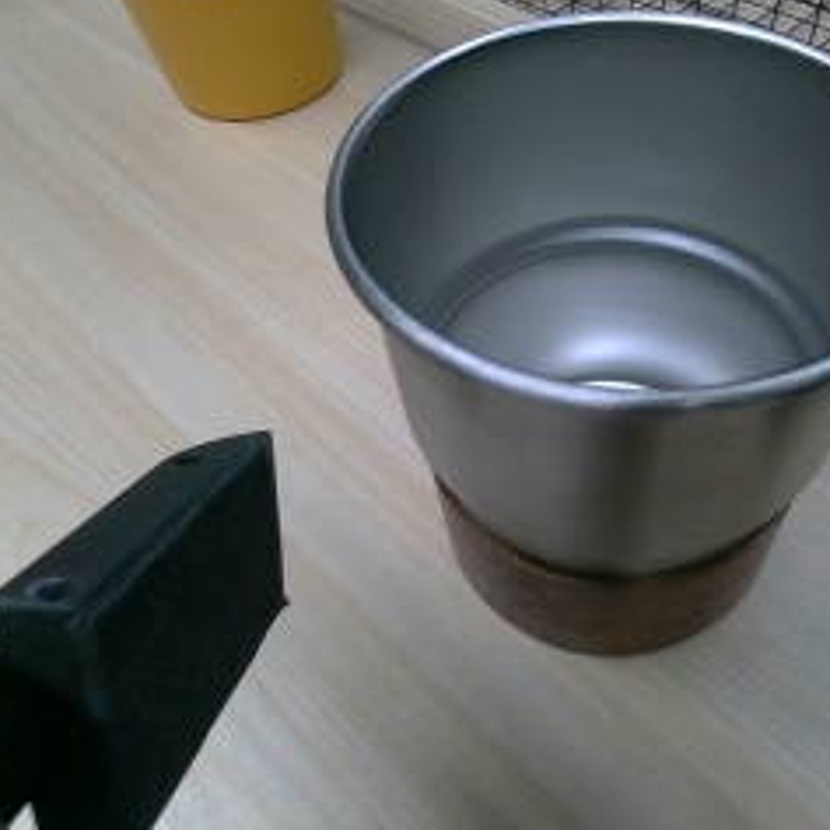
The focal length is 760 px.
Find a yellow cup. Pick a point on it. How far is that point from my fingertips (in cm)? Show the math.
Where the fingertips would meet: at (591, 454), depth ≈ 11.2 cm
Yellow cup: at (246, 43), depth ≈ 23.2 cm
Ahead = object depth - fingertip depth = 23.2 - 11.2 = 12.0 cm
Right of the fingertips ≈ -9.6 cm
Down from the fingertips ≈ -11.9 cm
Straight-line distance = sqrt(ahead^2 + right^2 + down^2) = sqrt(12.0^2 + (-9.6)^2 + (-11.9)^2) = 19.4 cm
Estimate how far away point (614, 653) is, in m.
0.141
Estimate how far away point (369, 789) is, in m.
0.131
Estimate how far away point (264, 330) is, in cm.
19.7
